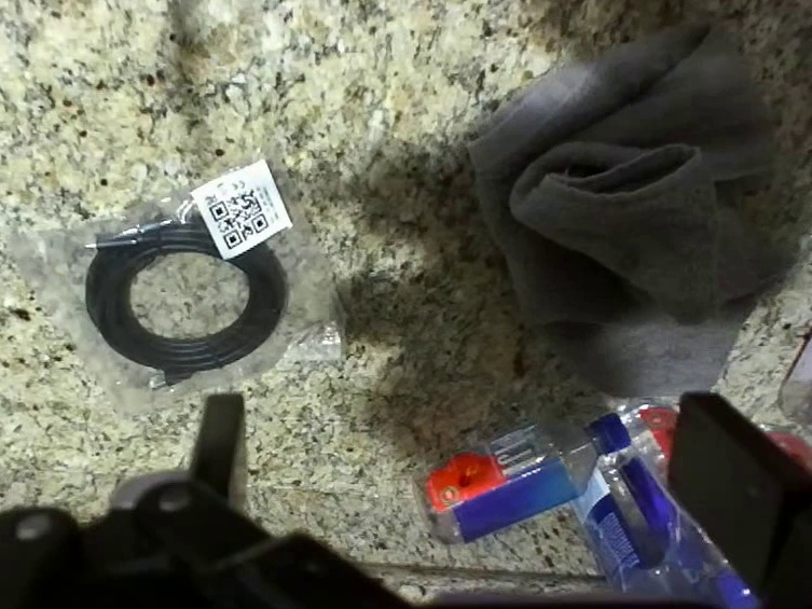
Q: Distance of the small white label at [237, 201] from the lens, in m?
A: 0.487 metres
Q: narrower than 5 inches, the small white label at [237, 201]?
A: yes
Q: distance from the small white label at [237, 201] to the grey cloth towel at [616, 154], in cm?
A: 22.1 centimetres
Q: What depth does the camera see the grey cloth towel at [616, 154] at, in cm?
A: 44.1 centimetres
